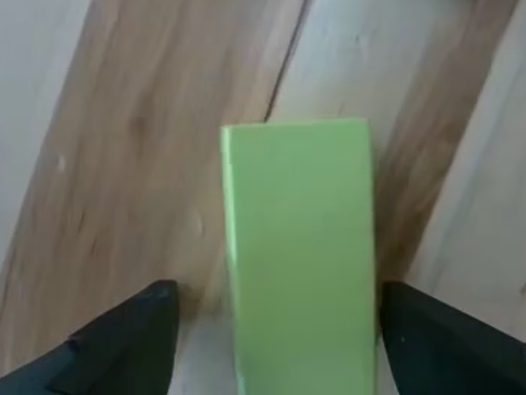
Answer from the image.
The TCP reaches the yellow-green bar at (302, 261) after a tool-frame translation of 1 mm right, 18 mm up and 15 mm back.
